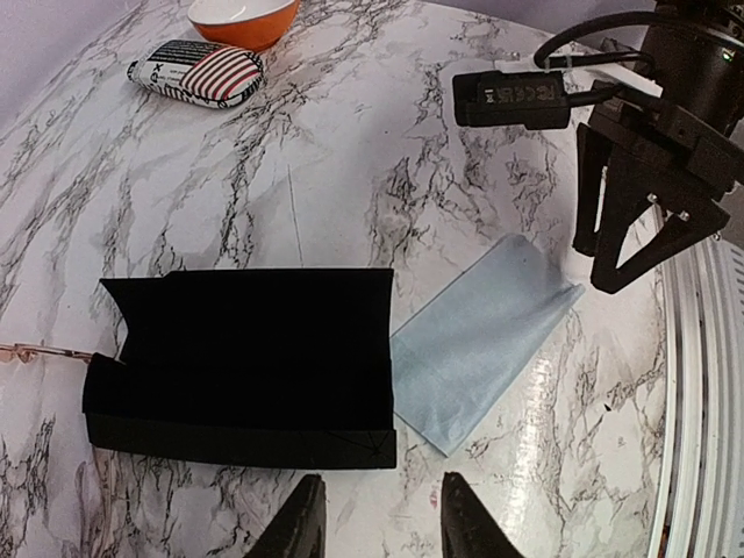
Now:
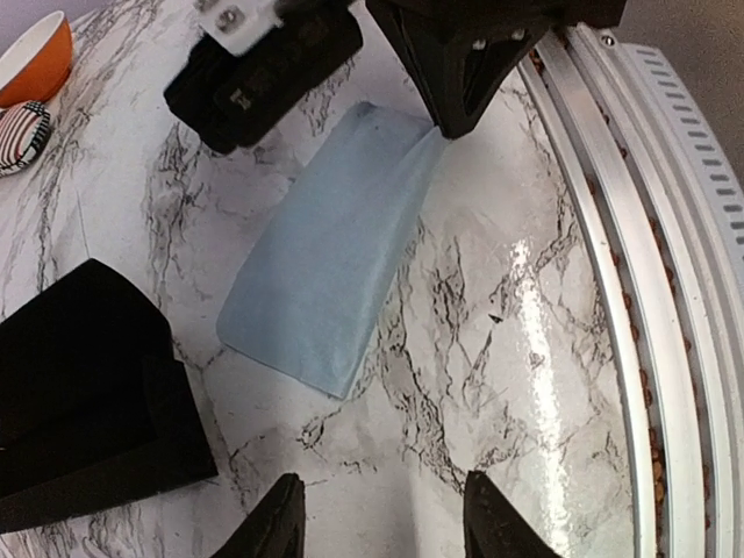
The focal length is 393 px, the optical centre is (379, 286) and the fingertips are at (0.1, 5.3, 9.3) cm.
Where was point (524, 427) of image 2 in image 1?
[604, 481]
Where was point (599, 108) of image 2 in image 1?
[695, 287]
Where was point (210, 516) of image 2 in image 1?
[369, 492]
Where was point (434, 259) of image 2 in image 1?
[583, 357]
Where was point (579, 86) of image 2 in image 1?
[688, 266]
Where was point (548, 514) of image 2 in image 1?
[599, 544]
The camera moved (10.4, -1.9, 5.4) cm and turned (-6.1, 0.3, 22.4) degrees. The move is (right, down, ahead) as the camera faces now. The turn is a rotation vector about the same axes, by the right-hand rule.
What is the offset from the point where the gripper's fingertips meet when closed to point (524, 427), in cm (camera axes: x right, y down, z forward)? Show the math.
Match in image 1: (604, 481)
Lens distortion: too large to triangulate
Depth: about 14.0 cm
Right of the camera: about 5.7 cm
Down from the camera: about 5.5 cm
Offset = (right, down, depth) - fingertips = (5.7, 5.5, 14.0) - (0.1, 5.3, 9.3) = (5.6, 0.2, 4.7) cm
Between the fingers? no
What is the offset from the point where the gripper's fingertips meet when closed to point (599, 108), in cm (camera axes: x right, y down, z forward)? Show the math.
Match in image 1: (695, 287)
Lens distortion: too large to triangulate
Depth: about 19.0 cm
Right of the camera: about 12.9 cm
Down from the camera: about -10.5 cm
Offset = (right, down, depth) - fingertips = (12.9, -10.5, 19.0) - (0.1, 5.3, 9.3) = (12.8, -15.8, 9.7) cm
Between the fingers? no
